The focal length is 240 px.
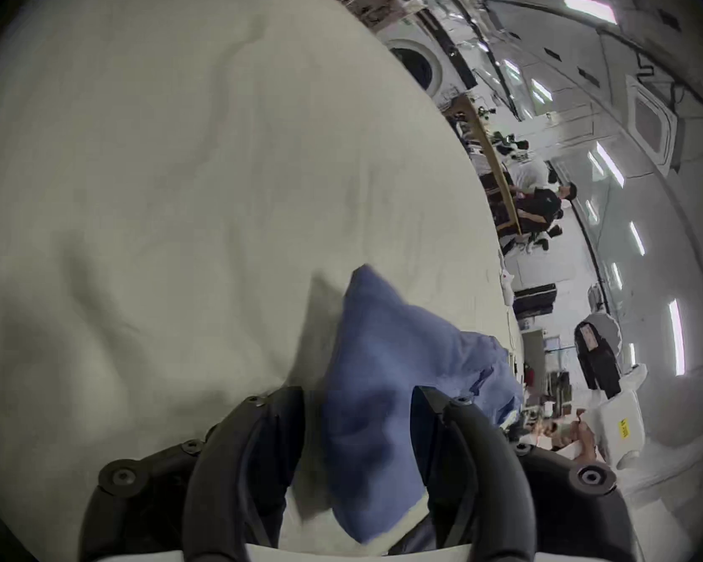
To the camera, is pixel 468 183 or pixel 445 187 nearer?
pixel 445 187

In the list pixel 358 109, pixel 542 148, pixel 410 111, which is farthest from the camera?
pixel 542 148

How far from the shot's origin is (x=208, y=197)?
8.9 centimetres

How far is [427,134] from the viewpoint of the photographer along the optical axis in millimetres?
435

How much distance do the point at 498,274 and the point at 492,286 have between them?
20.5 cm

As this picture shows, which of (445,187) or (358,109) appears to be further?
(445,187)

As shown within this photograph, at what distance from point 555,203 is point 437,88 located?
9.670 ft

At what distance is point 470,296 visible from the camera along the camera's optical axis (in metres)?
0.362

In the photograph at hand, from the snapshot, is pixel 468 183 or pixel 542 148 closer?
pixel 468 183

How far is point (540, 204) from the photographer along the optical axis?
2.723 m

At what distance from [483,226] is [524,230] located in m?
3.335

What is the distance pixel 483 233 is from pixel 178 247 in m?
0.761

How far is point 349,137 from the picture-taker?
186 mm

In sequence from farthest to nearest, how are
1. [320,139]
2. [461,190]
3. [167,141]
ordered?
[461,190] > [320,139] > [167,141]

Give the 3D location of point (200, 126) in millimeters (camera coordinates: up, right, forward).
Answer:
(77, -75, 88)

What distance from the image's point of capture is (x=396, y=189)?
232 mm

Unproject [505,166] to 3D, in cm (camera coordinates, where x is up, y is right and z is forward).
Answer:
(190.0, 252.3, 311.6)

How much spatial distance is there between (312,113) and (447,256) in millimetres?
240

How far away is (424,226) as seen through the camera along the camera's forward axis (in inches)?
10.54

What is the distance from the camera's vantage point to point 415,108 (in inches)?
17.30

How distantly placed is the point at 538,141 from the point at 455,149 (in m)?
6.756

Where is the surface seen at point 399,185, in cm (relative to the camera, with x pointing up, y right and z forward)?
(10.2, 5.1, 24.0)

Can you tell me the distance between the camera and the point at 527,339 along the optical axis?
2.857 m
